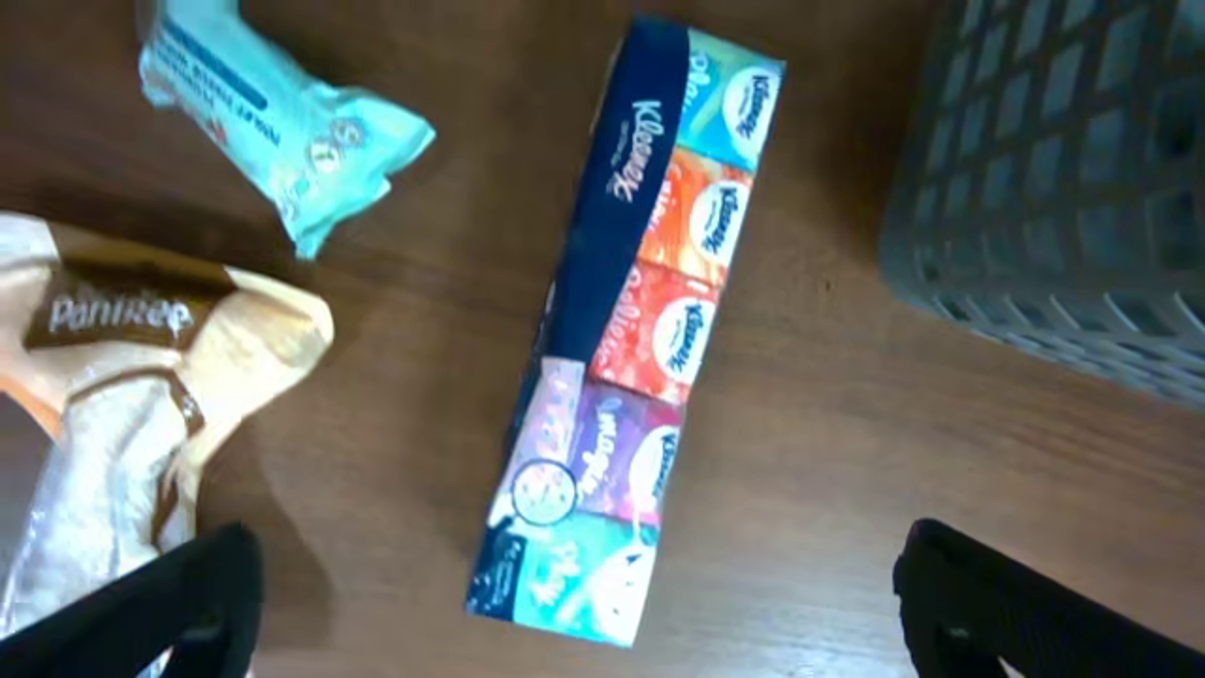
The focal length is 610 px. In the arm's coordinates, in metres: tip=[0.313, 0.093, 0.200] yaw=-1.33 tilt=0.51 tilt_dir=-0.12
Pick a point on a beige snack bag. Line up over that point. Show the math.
Beige snack bag: at (130, 394)
Going straight down, the gripper lands at: (525, 429)
Error right in the image ≈ -0.150 m
Error up in the image ≈ 0.013 m
Image right, in the arm's axes = (cos(yaw), sin(yaw)) = (cos(-1.33), sin(-1.33)) = (0.238, -0.971)
Image up, in the arm's axes = (-sin(yaw), cos(yaw)) = (0.971, 0.238)
Move = error right · image right + error up · image up = -0.150 · (0.238, -0.971) + 0.013 · (0.971, 0.238) = (-0.023, 0.149) m
Goal = tip + move = (0.313, 0.093) + (-0.023, 0.149) = (0.290, 0.242) m
Length of the move = √((-0.023)² + 0.149²) = 0.151 m
Lined up already (within 0.02 m)? 0.151 ≥ 0.02, so no
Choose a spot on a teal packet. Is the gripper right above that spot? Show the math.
Teal packet: at (273, 123)
Going straight down, the gripper lands at: (525, 429)
Error right in the image ≈ -0.100 m
Error up in the image ≈ 0.120 m
Image right, in the arm's axes = (cos(yaw), sin(yaw)) = (cos(-1.33), sin(-1.33)) = (0.238, -0.971)
Image up, in the arm's axes = (-sin(yaw), cos(yaw)) = (0.971, 0.238)
Move = error right · image right + error up · image up = -0.100 · (0.238, -0.971) + 0.120 · (0.971, 0.238) = (0.093, 0.126) m
Goal = tip + move = (0.313, 0.093) + (0.093, 0.126) = (0.406, 0.219) m
Length of the move = √(0.093² + 0.126²) = 0.157 m
Lined up (within 0.02 m)? 0.157 ≥ 0.02, so no
